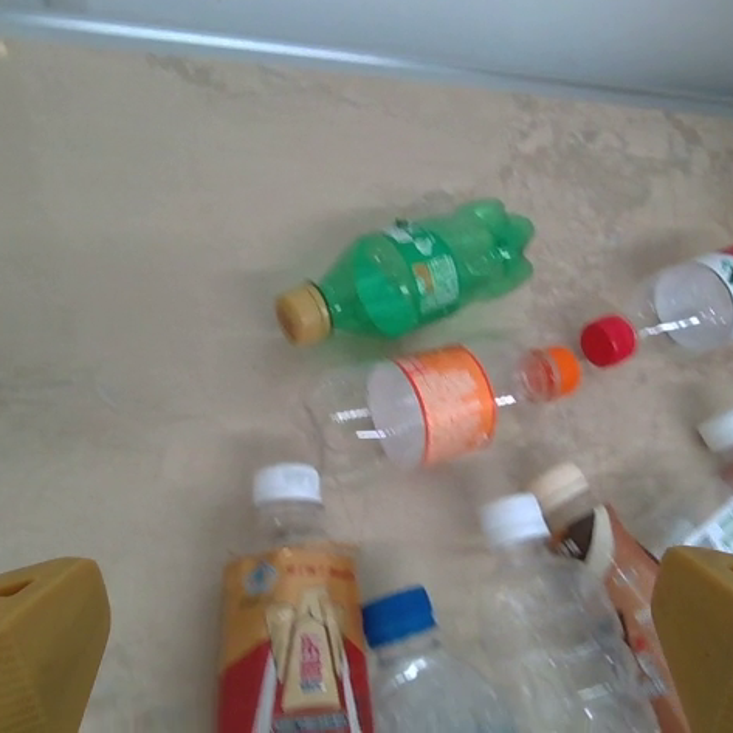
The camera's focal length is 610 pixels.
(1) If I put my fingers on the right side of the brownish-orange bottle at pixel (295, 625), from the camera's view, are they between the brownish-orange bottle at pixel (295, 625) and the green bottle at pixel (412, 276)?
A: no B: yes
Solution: B
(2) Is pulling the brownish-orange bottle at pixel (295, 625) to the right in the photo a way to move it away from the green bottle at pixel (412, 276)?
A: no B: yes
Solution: A
